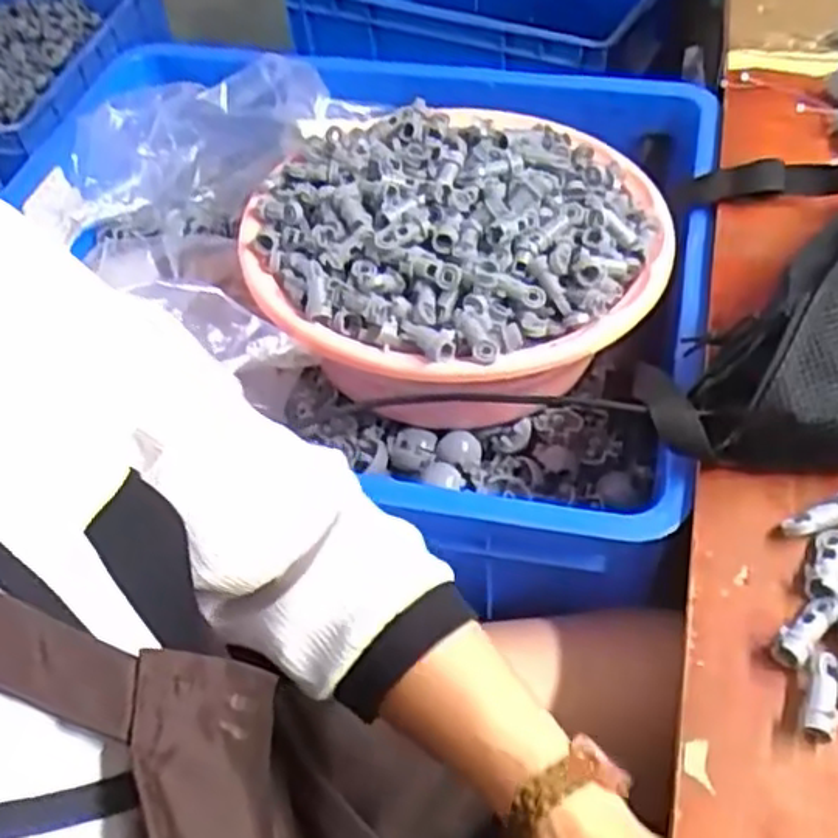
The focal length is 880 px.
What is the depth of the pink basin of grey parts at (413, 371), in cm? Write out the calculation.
Edges: (237, 262), (674, 262)
Real span ≈ 36.7 cm
Span in pixels = 674 − 237 = 437 px
Distance = focal length × real span ÷ span in pixels = 880 × 36.7 ÷ 437 = 73.9 cm
